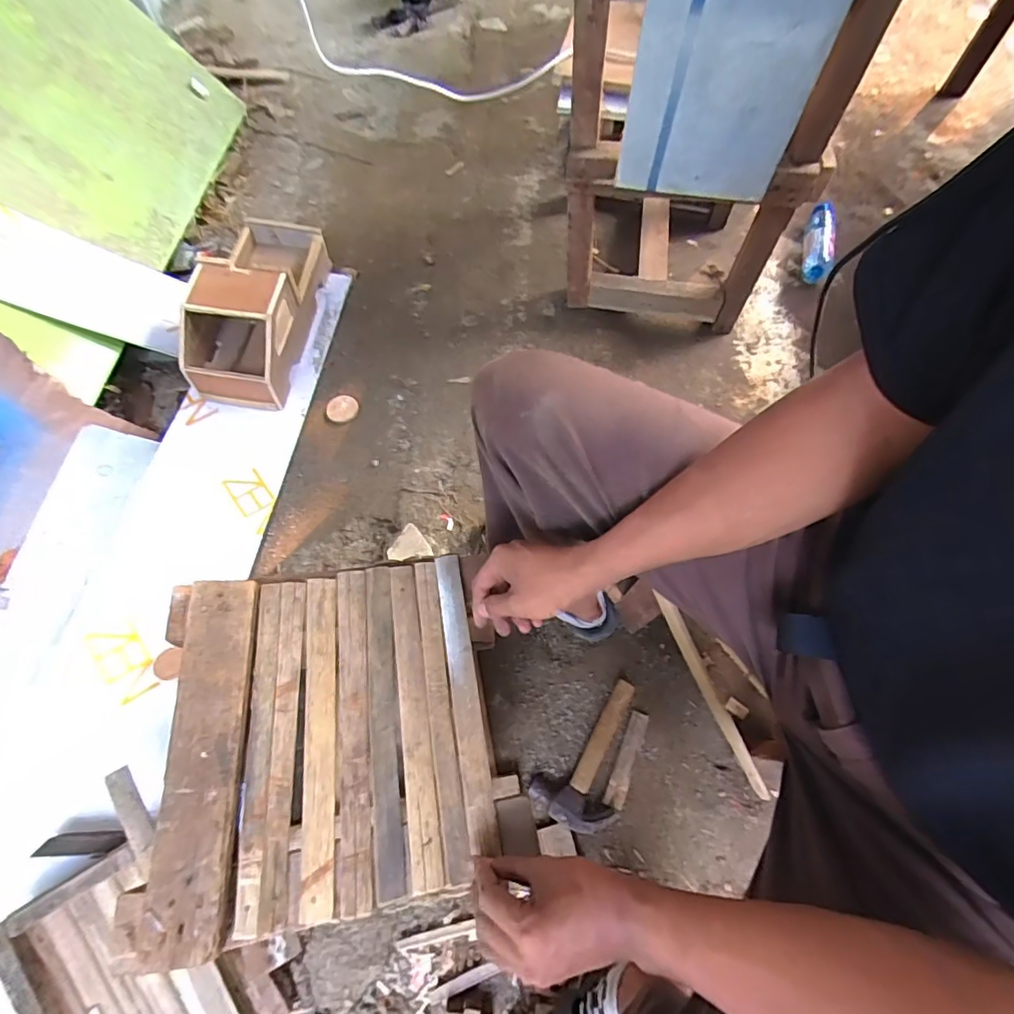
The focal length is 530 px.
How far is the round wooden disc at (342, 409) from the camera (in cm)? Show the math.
Edges: (325, 409), (359, 409)
Actual span ≈ 6.8 cm
Span in the image = 359 - 325 = 34 px
Depth = focal length · actual span / span in the image = 530 · 6.8 / 34 = 106.0 cm
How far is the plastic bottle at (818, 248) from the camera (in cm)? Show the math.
Edges: (823, 201), (816, 284)
Actual span ≈ 18.2 cm
Span in the image = √((823 - 816)² + (284 - 201)²) = 83 px
Depth = focal length · actual span / span in the image = 530 · 18.2 / 83 = 116.2 cm
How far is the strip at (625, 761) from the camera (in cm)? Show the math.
Edges: (641, 712), (611, 807)
Actual span ≈ 14.9 cm
Span in the image = √((641 - 611)² + (807 - 712)²) = 100 px
Depth = focal length · actual span / span in the image = 530 · 14.9 / 100 = 79.0 cm
